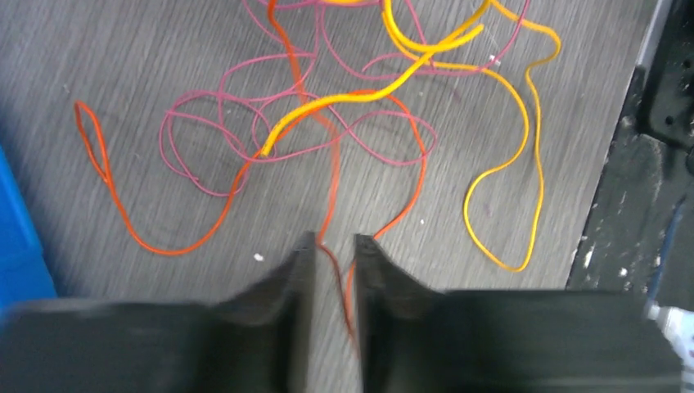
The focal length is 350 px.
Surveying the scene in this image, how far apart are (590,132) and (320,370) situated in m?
0.25

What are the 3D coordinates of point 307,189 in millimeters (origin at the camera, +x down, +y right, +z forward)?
(-4, -23, 201)

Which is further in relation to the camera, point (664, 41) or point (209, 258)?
point (664, 41)

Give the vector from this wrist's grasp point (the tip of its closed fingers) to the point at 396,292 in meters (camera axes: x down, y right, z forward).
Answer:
(0.005, 0.015, -0.064)

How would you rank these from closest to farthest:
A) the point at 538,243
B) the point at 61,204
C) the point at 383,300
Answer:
the point at 383,300, the point at 61,204, the point at 538,243

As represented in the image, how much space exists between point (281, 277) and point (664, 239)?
0.902 ft

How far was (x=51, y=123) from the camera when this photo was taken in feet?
0.59

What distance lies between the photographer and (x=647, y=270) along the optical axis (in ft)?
0.78

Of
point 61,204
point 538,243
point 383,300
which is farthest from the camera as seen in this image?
point 538,243

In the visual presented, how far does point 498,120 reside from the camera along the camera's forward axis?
0.723ft

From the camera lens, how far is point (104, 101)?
0.604 ft

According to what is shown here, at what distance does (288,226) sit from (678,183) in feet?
0.87

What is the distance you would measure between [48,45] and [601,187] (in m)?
0.33

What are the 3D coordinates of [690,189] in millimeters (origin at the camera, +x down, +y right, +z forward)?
(-5, 234, 239)

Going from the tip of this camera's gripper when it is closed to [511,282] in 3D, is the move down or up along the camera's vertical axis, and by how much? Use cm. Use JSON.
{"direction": "down", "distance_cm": 3.6}

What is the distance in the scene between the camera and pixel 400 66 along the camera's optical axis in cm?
21.0

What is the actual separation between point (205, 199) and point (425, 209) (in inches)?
4.99

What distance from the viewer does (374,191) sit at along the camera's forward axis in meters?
0.21

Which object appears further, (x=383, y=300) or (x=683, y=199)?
(x=683, y=199)

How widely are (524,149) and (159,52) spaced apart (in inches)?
8.70

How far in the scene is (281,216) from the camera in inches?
7.84

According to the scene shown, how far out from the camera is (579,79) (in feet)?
0.75

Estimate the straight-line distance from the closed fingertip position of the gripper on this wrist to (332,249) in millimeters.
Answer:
56

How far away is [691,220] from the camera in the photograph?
239 mm

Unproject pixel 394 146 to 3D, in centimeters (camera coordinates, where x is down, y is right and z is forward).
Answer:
(-3.0, 2.8, 21.0)

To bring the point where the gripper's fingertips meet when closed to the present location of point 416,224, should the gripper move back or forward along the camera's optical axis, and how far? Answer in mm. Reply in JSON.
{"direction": "forward", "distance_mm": 63}

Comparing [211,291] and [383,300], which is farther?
[211,291]
